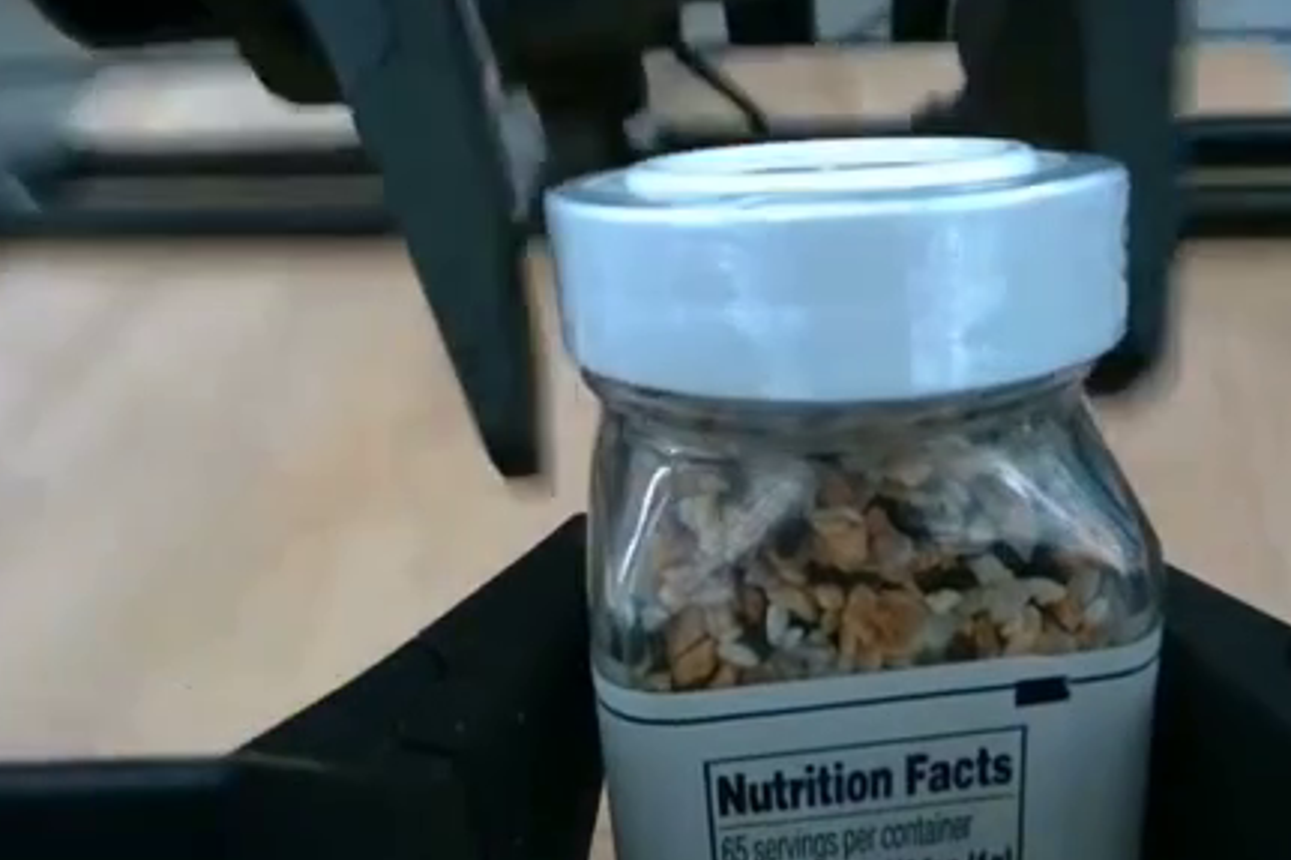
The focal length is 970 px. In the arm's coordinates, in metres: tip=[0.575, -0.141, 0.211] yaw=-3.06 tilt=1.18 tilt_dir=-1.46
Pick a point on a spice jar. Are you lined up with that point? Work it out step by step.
Spice jar: pixel (855, 573)
Spot straight below the gripper: (816, 544)
Error right in the picture ≈ 0.001 m
Error up in the picture ≈ -0.028 m
Picture right, in the arm's axes = (cos(yaw), sin(yaw)) = (cos(-3.06), sin(-3.06)) = (-0.997, -0.082)
Picture up, in the arm's axes = (-sin(yaw), cos(yaw)) = (0.082, -0.997)
Move = error right * picture right + error up * picture up = 0.001 * (-0.997, -0.082) + (-0.028) * (0.082, -0.997) = (-0.003, 0.028) m
Target = tip + move = (0.575, -0.141) + (-0.003, 0.028) = (0.572, -0.113) m
Length of the move = sqrt((-0.003)^2 + 0.028^2) = 0.028 m
Lined up (within 0.02 m)? 0.028 >= 0.02, so no
